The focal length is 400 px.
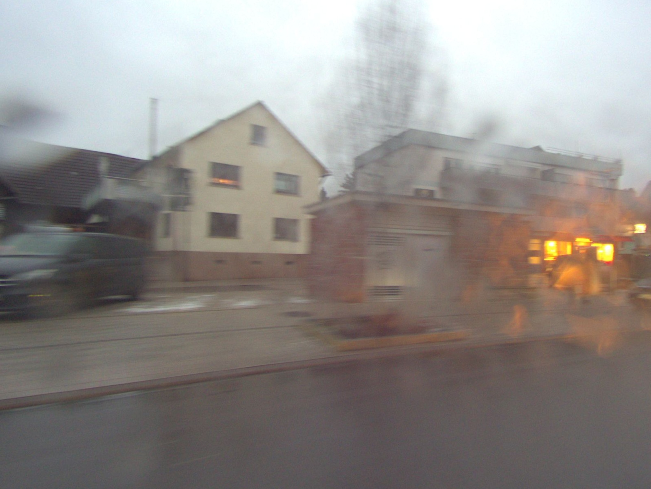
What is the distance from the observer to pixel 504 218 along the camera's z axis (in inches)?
515

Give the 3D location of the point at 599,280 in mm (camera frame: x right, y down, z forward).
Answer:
(11272, 1414, 15908)

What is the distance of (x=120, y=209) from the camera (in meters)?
24.0

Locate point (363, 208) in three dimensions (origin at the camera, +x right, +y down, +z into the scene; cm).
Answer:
(109, -99, 1136)

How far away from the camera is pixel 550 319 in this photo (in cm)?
880

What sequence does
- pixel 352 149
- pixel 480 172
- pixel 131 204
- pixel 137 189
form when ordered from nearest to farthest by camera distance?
pixel 352 149 < pixel 137 189 < pixel 131 204 < pixel 480 172

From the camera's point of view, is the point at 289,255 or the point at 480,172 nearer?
the point at 289,255

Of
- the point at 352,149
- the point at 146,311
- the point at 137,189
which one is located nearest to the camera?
the point at 352,149

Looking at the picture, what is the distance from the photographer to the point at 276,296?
11.7 metres

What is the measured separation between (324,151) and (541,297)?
869 centimetres

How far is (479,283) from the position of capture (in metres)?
12.5

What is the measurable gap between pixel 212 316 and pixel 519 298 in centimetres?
955

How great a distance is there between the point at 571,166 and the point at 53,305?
130ft

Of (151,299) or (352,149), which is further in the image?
(151,299)

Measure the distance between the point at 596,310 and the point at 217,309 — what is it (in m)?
9.64

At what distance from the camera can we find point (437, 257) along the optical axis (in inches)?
493

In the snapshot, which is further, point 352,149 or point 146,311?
point 146,311

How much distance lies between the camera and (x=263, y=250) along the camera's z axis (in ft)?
79.2

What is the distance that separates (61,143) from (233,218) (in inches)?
853

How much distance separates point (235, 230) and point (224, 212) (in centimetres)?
114

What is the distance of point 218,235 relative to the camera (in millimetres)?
22779

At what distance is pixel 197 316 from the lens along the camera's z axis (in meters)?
8.39

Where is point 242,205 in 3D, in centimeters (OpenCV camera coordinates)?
(-478, -213, 2353)
